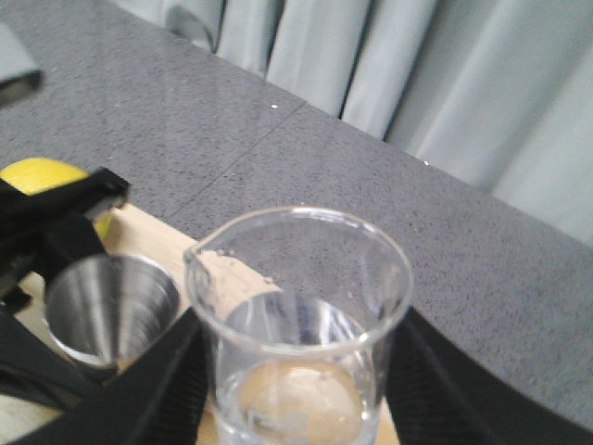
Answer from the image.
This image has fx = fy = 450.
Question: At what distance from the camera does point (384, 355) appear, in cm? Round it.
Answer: Somewhere near 10 cm.

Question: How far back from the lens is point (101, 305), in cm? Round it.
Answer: Point (101, 305) sits about 17 cm away.

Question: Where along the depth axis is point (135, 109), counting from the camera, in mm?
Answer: That's 519 mm.

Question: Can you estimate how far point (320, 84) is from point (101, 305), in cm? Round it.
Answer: Around 49 cm.

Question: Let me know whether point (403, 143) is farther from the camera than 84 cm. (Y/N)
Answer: N

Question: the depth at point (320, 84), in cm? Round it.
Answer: That's 60 cm.

